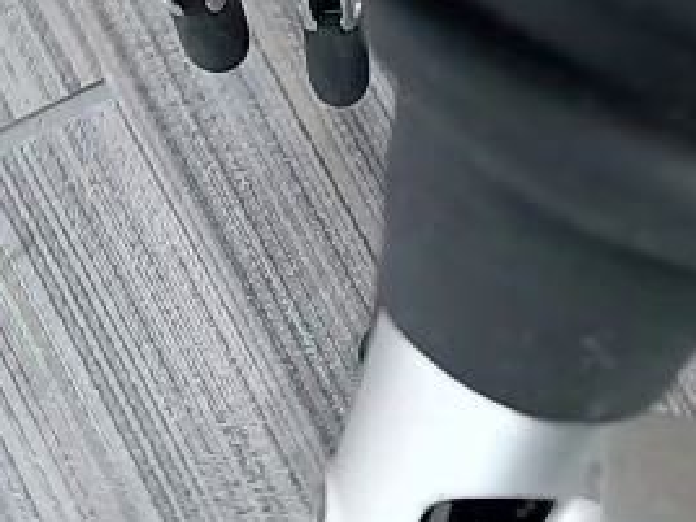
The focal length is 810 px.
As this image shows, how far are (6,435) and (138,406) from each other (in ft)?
0.314

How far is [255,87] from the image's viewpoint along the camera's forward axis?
2.081 feet

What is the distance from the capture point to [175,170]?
2.054ft

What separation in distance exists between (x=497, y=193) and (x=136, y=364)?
22.36 inches

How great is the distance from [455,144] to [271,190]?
0.560 meters

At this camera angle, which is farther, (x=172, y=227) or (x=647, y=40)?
(x=172, y=227)

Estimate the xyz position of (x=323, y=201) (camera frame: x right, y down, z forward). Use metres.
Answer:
(-0.018, -0.045, 0.619)

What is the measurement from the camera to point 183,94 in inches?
25.00

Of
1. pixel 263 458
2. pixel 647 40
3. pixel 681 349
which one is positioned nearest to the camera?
pixel 647 40

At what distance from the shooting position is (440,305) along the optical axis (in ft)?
0.270

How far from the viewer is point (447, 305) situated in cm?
8.2

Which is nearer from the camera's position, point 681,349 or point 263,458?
point 681,349

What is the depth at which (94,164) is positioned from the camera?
62.8 cm

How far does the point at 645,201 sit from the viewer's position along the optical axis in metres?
0.062

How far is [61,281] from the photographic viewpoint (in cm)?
61.6

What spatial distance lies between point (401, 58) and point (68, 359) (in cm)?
58.5

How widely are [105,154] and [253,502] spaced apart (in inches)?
11.13

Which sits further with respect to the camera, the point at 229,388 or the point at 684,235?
the point at 229,388

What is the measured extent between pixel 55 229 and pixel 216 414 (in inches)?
7.22

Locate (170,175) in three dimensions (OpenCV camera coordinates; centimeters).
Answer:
(-13.3, -6.4, 62.6)

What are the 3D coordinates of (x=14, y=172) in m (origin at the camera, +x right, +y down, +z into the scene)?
(-0.249, -0.066, 0.629)

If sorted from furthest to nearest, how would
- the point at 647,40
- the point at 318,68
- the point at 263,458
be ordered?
the point at 263,458 → the point at 318,68 → the point at 647,40

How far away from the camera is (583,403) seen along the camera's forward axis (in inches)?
3.39
